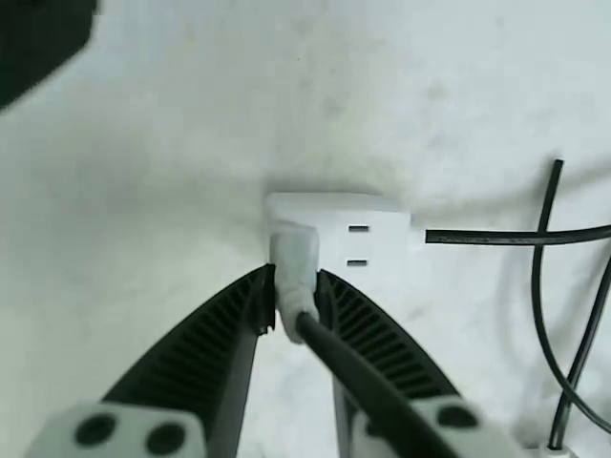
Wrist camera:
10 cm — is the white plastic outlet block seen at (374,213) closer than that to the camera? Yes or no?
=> No
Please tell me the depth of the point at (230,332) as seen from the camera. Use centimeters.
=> 10.4
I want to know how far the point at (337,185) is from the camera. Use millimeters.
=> 156
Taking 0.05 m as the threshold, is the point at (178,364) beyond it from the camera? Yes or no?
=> Yes
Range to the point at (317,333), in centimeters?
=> 9.4
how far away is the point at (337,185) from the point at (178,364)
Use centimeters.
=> 8.7
